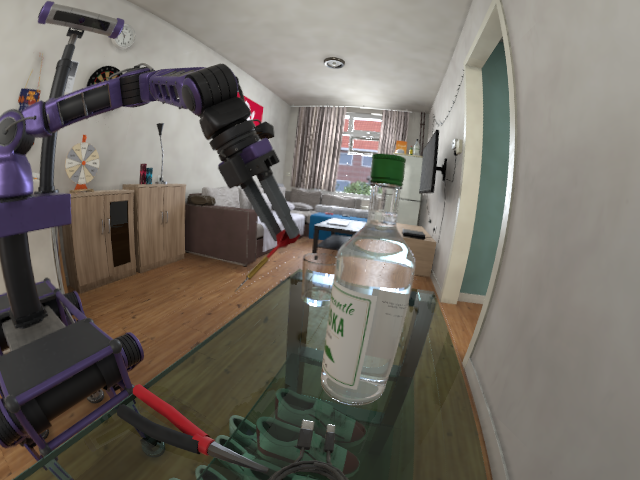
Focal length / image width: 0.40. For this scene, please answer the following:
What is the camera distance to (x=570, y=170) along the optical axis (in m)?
0.558

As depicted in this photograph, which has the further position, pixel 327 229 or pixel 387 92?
pixel 387 92

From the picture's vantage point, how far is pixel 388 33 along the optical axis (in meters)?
2.159

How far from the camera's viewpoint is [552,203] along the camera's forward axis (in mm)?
680

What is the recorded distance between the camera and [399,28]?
2016 mm

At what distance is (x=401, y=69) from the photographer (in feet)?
9.835

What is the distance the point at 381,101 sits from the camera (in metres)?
4.494

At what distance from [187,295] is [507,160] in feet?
10.122

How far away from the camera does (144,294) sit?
1.731 m

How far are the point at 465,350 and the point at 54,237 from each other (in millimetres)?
2646

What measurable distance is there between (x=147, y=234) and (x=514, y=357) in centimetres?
286.4

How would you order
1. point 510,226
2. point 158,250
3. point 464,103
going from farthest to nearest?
point 158,250
point 464,103
point 510,226

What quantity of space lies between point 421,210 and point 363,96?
8.268ft

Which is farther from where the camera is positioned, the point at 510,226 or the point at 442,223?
the point at 442,223

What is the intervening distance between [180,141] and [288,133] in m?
3.296

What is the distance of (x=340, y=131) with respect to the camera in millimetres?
5107

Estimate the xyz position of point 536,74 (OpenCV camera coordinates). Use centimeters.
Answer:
(95.3, -72.8, 68.6)

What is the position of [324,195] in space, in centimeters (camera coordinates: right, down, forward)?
(8.9, -88.2, 508.4)

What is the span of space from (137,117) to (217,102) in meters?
2.641

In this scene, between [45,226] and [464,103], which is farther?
[464,103]

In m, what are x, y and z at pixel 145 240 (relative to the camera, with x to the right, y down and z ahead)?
(-1.686, 0.005, 2.114)

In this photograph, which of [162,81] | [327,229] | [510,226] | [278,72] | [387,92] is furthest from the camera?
[387,92]

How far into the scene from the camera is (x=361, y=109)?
198.42 inches
